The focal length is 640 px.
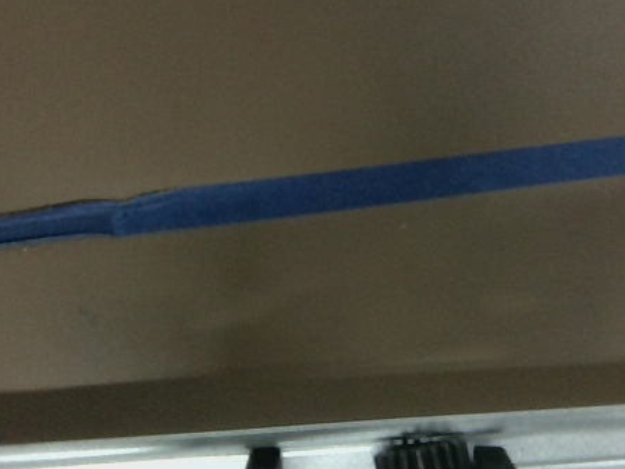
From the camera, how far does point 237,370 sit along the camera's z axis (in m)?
0.157

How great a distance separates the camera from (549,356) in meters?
0.159

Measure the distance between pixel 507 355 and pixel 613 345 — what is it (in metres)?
0.027

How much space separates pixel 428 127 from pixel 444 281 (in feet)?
0.129

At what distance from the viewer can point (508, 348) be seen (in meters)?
0.159

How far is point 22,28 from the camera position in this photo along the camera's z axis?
6.39 inches

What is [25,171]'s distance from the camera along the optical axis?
0.160m

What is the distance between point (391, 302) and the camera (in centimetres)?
15.9

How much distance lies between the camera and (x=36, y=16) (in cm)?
16.3

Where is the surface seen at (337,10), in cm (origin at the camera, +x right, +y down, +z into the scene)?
(0.6, -5.7, 16.4)

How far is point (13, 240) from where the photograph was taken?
15.9cm

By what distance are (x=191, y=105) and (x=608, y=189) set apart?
4.25 inches

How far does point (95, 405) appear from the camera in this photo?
15.6cm

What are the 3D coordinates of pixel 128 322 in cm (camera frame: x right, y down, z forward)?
(-4.5, 2.1, 15.8)

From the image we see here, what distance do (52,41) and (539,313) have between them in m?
0.139

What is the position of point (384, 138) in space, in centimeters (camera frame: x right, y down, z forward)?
(1.8, -2.4, 16.2)

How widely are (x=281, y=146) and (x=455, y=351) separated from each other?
67mm

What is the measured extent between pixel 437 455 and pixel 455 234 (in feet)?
0.176
